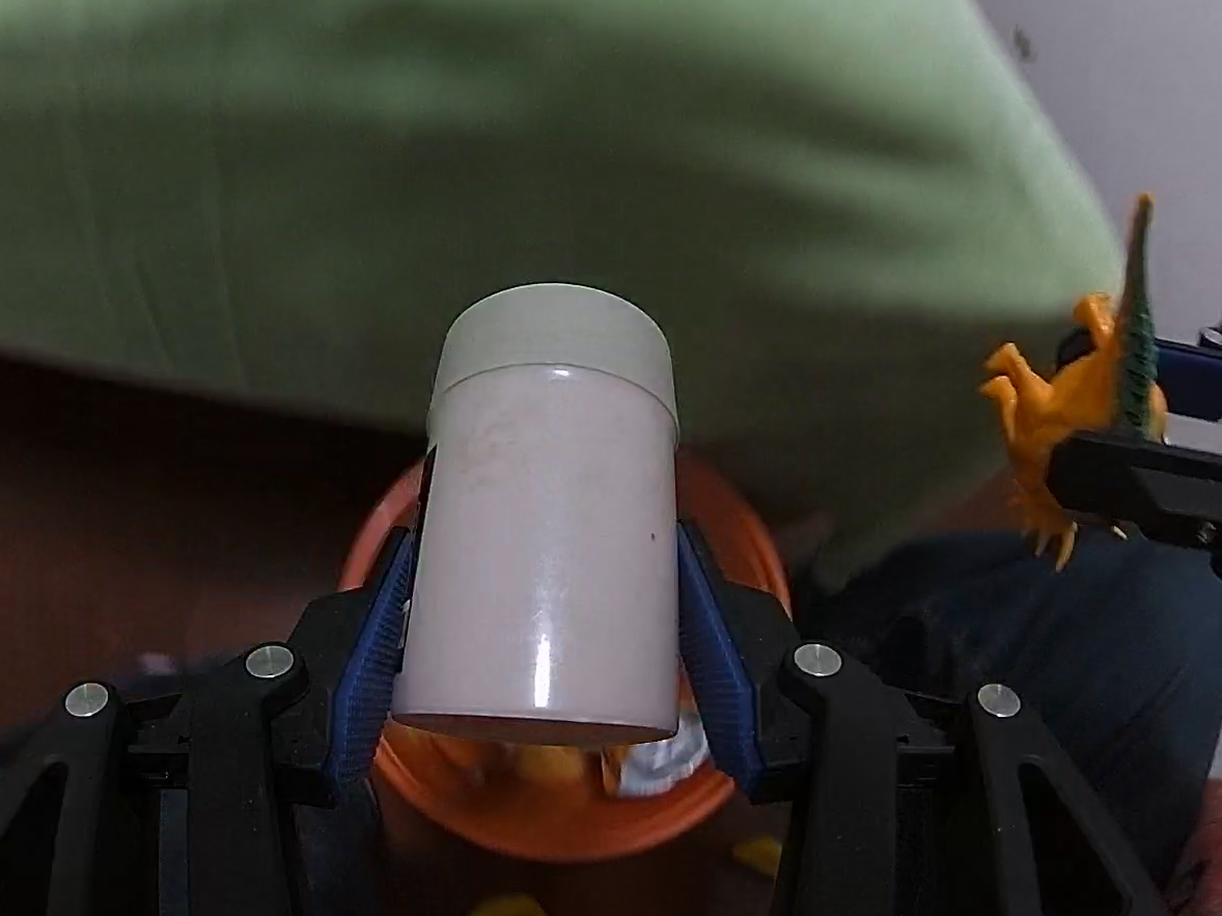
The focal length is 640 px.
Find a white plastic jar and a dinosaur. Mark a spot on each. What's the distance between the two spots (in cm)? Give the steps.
White plastic jar: pixel (547, 523), depth ~ 9.5 cm
Dinosaur: pixel (1072, 396), depth ~ 11.9 cm
Gap across the image ~ 13.2 cm
Depth gap = 11.9 - 9.5 = 2.4 cm
Total distance = sqrt(gap across the image**2 + depth gap**2) = sqrt(13.2**2 + 2.4**2) = 13.4 cm
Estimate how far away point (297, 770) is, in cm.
6.1
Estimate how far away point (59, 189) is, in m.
0.189
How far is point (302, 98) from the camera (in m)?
0.167
